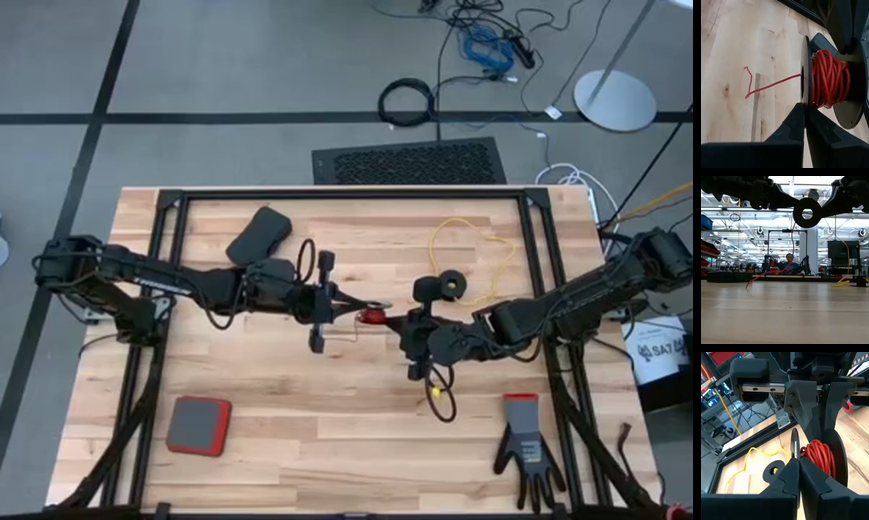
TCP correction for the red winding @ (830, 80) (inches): right 0.6; up 0.9
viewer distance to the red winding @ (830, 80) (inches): 4.0
